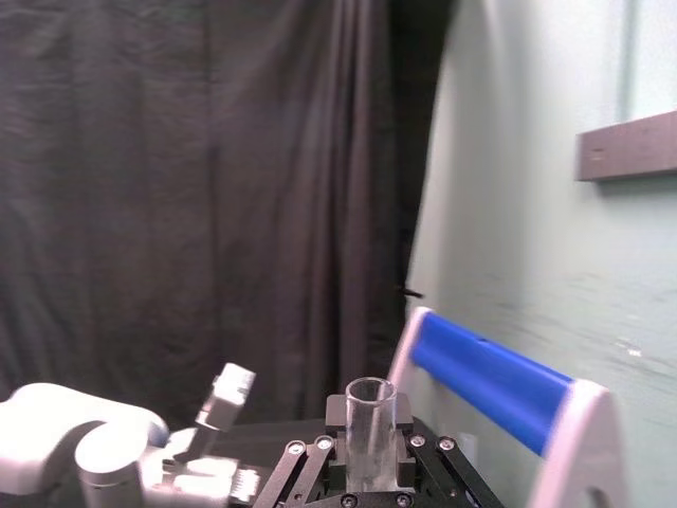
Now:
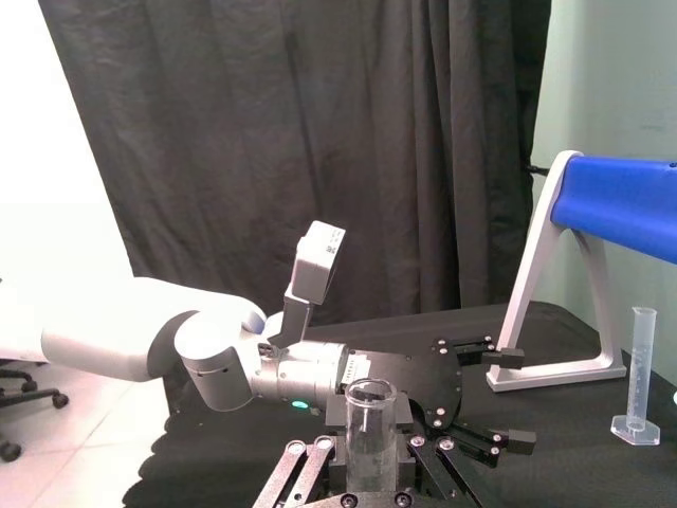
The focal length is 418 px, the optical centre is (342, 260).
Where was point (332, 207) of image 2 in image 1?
[230, 303]
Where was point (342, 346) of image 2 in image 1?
[237, 462]
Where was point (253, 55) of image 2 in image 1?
[175, 157]
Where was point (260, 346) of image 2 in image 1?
[165, 462]
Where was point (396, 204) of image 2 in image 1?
[290, 310]
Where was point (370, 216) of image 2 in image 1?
[265, 317]
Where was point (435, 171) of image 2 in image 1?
[327, 288]
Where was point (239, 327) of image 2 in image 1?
[145, 442]
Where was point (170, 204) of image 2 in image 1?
[56, 280]
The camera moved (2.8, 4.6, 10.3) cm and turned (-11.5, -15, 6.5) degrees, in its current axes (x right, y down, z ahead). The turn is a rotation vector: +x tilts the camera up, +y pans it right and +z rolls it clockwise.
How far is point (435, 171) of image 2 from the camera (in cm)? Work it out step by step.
Same point in image 1: (327, 288)
Lens distortion: small
Without the rotation = (327, 288) rotated by (11.5, 15, -6.5) degrees = (437, 198)
Shift in y = 198 - 171 = 27 px
Pixels from centre = 198 - 260 = -62 px
Depth = (focal length * move down - pixels from centre * move ahead) / shift = (418 * 4.6 - (-62) * 10.3) / 27 = (1922.8 - (-638.6)) / 27 = 2561.4 / 27 = 94.9 cm
